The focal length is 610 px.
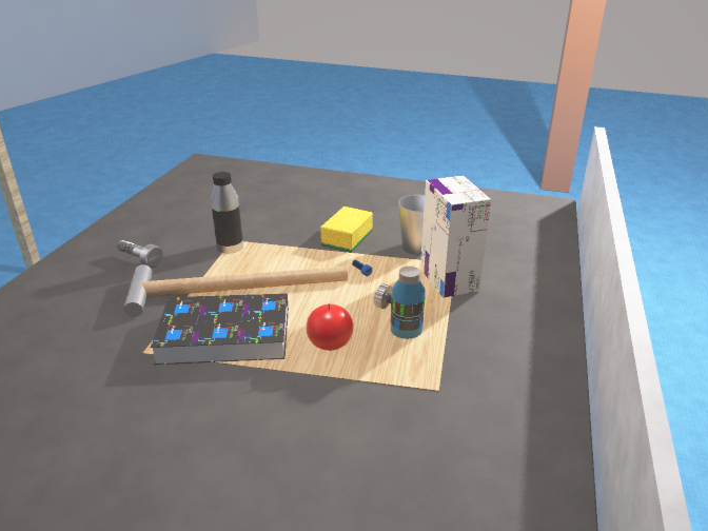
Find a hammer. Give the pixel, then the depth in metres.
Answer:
(221, 283), 1.000 metres

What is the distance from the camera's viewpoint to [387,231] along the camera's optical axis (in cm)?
119.9

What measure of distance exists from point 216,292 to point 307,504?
1.456ft

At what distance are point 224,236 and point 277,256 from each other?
3.84 inches

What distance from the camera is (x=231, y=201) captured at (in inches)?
42.31

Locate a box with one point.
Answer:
(454, 235)

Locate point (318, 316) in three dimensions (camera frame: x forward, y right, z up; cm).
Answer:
(85.6, -4.8, -7.1)

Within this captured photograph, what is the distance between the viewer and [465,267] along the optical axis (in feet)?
3.204

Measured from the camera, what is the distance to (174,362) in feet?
2.829

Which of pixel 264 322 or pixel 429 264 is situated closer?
pixel 264 322

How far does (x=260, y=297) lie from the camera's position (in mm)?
945

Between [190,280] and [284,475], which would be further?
[190,280]

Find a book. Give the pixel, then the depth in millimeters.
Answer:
(221, 329), 878 millimeters

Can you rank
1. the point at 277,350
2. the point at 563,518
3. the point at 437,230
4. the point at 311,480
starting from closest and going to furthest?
the point at 563,518, the point at 311,480, the point at 277,350, the point at 437,230

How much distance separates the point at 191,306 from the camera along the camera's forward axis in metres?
0.927

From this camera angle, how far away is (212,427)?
0.762m

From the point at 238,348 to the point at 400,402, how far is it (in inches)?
9.29

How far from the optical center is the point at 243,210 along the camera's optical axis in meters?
1.276

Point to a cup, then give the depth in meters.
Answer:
(412, 222), 1.080 meters

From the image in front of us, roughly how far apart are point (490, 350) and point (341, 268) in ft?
0.946

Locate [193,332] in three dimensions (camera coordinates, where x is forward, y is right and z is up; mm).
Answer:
(872, -222, -93)
